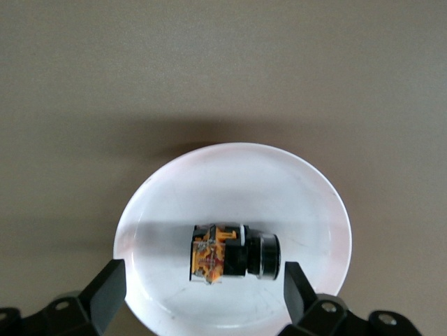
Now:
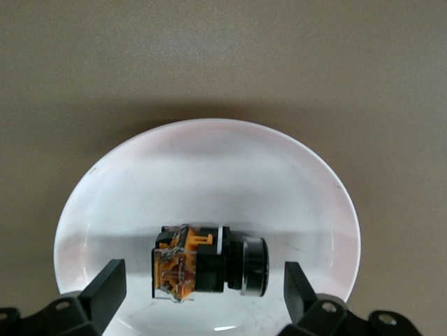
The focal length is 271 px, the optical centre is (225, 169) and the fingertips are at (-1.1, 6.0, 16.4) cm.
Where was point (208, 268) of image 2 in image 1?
[233, 257]
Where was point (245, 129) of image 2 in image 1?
[261, 150]
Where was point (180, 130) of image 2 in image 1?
[212, 151]
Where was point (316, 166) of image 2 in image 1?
[316, 178]
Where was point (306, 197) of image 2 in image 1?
[309, 202]
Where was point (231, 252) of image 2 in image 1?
[252, 244]
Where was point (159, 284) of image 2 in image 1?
[195, 269]
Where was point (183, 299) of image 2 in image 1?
[213, 281]
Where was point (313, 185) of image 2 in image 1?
[314, 193]
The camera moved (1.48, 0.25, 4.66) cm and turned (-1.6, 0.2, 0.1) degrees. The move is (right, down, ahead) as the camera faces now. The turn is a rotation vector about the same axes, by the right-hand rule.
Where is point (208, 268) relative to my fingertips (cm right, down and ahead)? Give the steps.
Same point in image 1: (233, 257)
Lens distortion: small
With the camera's turn undone = (233, 257) rotated by (1.6, -0.2, -0.1) degrees = (232, 249)
Parallax in x = 232 − 208 = 24 px
Pixels from centre = 232 − 225 = 7 px
Depth = (focal length × move right − pixels from centre × move ahead) / parallax = (271 × 1.48 − 7 × 4.66) / 24 = (401.08 − 32.62) / 24 = 368.46 / 24 = 15.4 cm
Right of the camera = (x − centre x) × depth / focal length = (208 − 225) × 15.4 / 271 = -1.0 cm
Down from the camera = (y − centre y) × depth / focal length = (268 − 169) × 15.4 / 271 = 5.6 cm
Offset = (right, down, depth) − fingertips = (-1.0, 5.6, 15.4) − (-1.1, 6.0, 16.4) = (0.1, -0.4, -1.0) cm
Between the fingers? yes
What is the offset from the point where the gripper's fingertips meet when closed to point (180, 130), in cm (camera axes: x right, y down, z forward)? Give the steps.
Same point in image 1: (212, 151)
Lens distortion: small
With the camera's turn undone = (212, 151) rotated by (1.6, -0.2, -0.1) degrees = (211, 143)
Parallax in x = 211 − 180 = 31 px
Pixels from centre = 211 − 225 = -14 px
Depth = (focal length × move right − pixels from centre × move ahead) / parallax = (271 × 1.48 − (-14) × 4.66) / 31 = (401.08 − (-65.24)) / 31 = 466.32 / 31 = 15.0 cm
Right of the camera = (x − centre x) × depth / focal length = (180 − 225) × 15.0 / 271 = -2.5 cm
Down from the camera = (y − centre y) × depth / focal length = (130 − 169) × 15.0 / 271 = -2.2 cm
Offset = (right, down, depth) − fingertips = (-2.5, -2.2, 15.0) − (-1.1, 6.0, 16.4) = (-1.4, -8.2, -1.4) cm
Between the fingers? no
